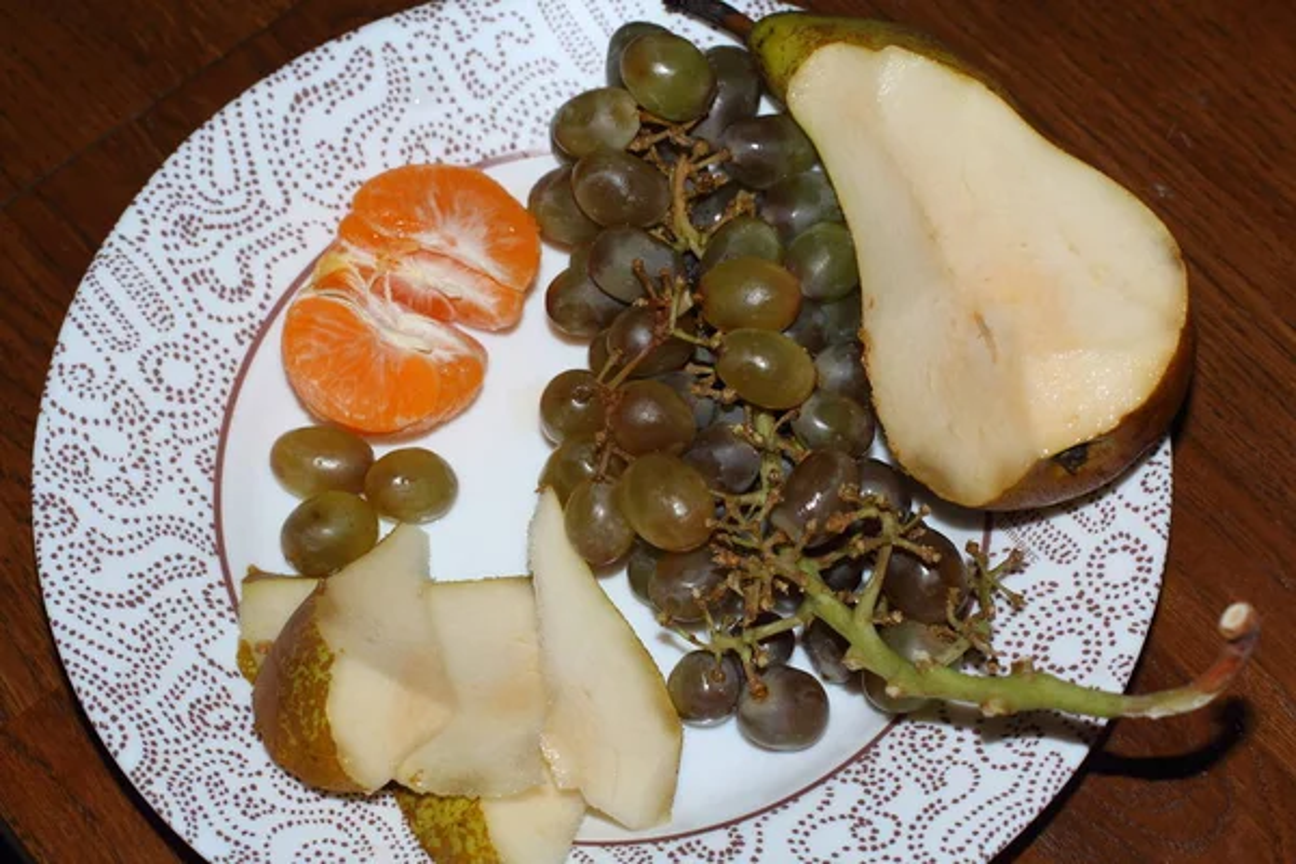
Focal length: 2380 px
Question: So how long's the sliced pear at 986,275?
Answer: 4.6 inches.

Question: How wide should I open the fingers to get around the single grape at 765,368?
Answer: 0.6 inches.

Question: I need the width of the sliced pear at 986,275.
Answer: 2.5 inches.

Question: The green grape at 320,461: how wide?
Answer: 0.6 inches.

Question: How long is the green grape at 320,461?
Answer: 0.9 inches.

